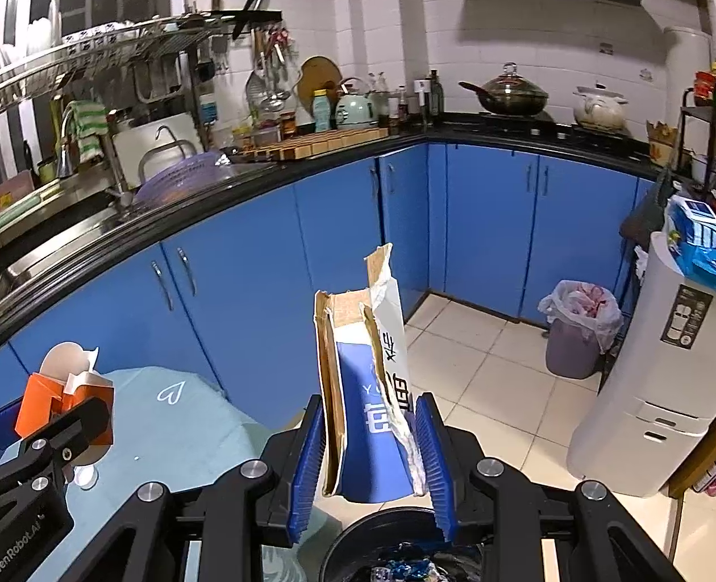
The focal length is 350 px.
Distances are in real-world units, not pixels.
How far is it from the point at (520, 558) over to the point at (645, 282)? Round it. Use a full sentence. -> A straight line from the point at (520, 558) to the point at (645, 282) would be 75 cm long.
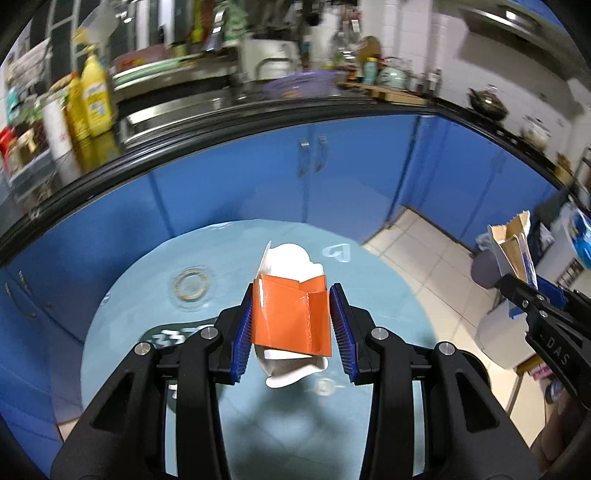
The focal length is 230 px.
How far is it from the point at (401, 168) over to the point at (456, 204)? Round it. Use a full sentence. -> A straight line from the point at (401, 168) to the point at (456, 204) would be 54 cm long.
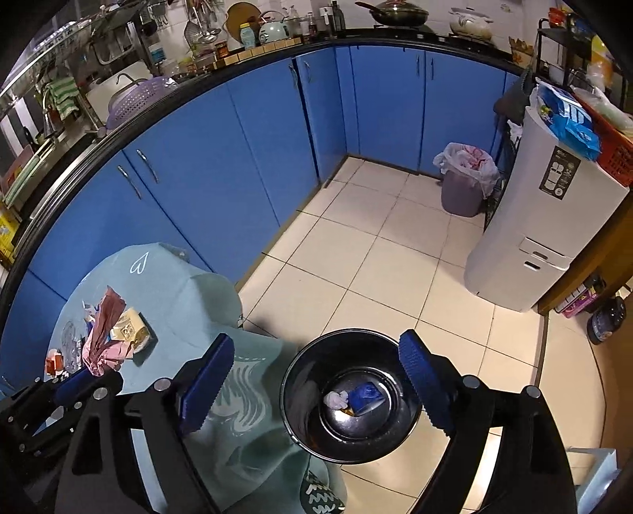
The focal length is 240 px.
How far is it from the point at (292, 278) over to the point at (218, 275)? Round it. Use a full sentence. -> A straight line from the point at (292, 278) to the point at (218, 275) would be 61 cm long.
